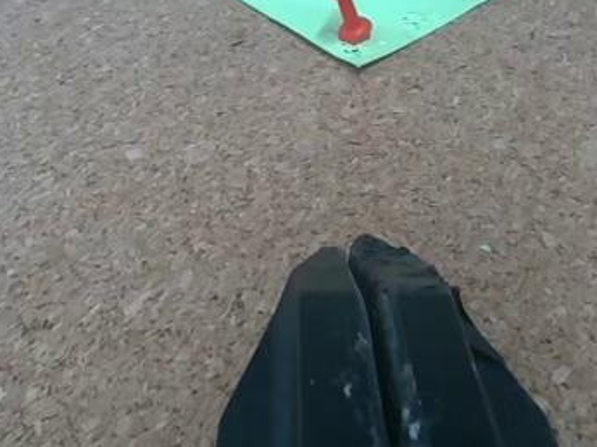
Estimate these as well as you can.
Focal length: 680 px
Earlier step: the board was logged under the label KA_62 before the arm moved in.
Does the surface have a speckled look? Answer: Yes, it is covered in small brown and tan flecks.
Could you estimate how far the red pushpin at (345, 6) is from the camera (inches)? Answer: 6.0 in.
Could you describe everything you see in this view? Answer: Two dark gripper fingers with some pale scuffs reach in from the bottom over a speckled brown cork surface. At the top edge, a red pushpin stands on the corner of a light green sheet.
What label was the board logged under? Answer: The board was logged under the label KA_62.
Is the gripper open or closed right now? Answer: The gripper is closed, with its two dark fingers pressed together.
